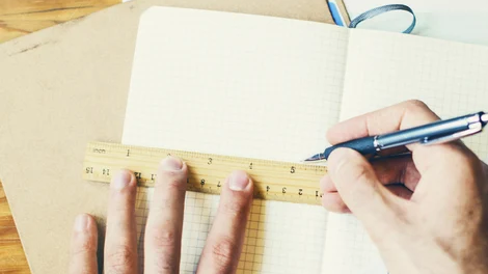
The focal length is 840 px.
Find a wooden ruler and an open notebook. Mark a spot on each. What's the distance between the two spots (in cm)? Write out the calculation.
Wooden ruler: at (207, 171), depth ≈ 53.5 cm
Open notebook: at (291, 122), depth ≈ 54.1 cm
Offset in the image plane ≈ 6.2 cm
Depth offset = 54.1 - 53.5 = 0.6 cm
Distance = √(offset in the image plane² + depth offset²) = √(6.2² + 0.6²) = 6.2 cm
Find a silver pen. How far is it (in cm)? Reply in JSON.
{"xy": [415, 135], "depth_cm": 47.4}
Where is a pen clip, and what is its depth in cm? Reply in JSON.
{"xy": [455, 135], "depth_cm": 45.8}
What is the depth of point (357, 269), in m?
0.529
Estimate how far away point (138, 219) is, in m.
0.533
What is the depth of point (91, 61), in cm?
55.4
